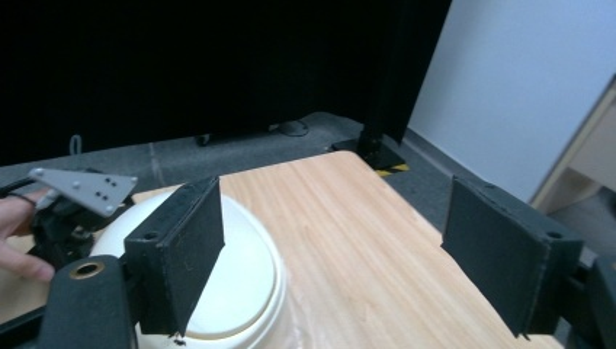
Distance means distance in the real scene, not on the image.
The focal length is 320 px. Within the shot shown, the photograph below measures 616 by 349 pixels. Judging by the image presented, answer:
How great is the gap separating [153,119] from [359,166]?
1.061m

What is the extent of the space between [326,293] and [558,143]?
4.179ft

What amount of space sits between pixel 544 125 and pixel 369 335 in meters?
1.292

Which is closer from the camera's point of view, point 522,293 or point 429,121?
point 522,293

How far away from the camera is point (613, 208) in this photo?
1533mm

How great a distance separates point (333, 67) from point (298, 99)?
0.780ft

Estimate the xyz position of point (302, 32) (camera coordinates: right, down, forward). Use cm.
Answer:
(-2.0, -63.3, 141.1)

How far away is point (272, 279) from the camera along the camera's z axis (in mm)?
218

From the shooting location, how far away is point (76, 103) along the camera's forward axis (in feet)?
3.763

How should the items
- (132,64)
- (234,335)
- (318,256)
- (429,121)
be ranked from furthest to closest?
(429,121)
(132,64)
(318,256)
(234,335)

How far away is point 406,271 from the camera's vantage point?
413mm

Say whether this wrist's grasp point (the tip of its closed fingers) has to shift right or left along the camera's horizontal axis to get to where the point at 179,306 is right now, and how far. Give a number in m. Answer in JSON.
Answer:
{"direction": "left", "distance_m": 0.037}

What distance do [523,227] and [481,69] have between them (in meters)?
1.597

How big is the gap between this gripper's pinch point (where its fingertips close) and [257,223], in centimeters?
14.7

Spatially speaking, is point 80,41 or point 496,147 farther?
point 496,147

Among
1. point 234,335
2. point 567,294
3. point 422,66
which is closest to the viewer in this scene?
point 567,294

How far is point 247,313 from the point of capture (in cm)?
19.2

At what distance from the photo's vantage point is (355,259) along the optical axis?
1.386 ft

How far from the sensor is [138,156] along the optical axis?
1.616 metres

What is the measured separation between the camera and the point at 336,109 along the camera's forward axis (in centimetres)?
179.8

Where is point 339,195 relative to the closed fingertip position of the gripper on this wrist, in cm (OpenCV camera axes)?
(4.4, 2.9, 41.5)

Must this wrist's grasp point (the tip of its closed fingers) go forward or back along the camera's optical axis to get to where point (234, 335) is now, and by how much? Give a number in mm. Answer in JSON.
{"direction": "forward", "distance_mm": 72}

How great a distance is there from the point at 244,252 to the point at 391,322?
0.227 m

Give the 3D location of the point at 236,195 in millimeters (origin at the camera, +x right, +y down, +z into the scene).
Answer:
(-114, 34, 507)

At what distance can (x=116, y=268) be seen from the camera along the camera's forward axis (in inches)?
2.39

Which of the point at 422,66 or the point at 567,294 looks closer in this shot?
the point at 567,294

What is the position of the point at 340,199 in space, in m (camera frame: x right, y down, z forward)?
(0.055, 0.042, 0.519)
